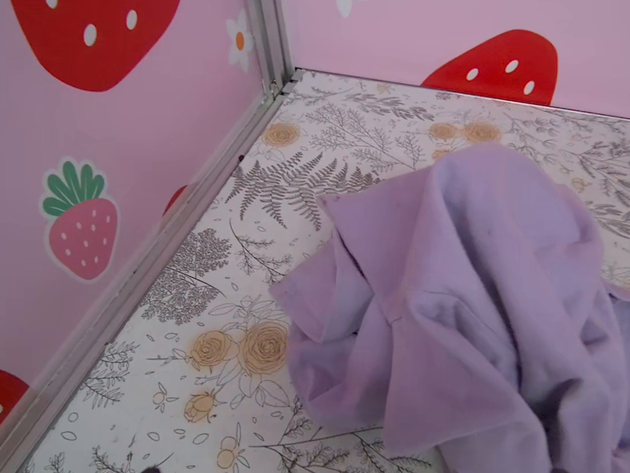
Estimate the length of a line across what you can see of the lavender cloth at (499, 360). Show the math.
Real size ≈ 15.5 cm
Opposite edges: (442, 457), (587, 212)
Size in the image = √((587 - 442)² + (457 - 212)²) = 285 px
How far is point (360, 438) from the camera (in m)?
0.236
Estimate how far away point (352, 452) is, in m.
0.232
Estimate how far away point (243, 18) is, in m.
0.458
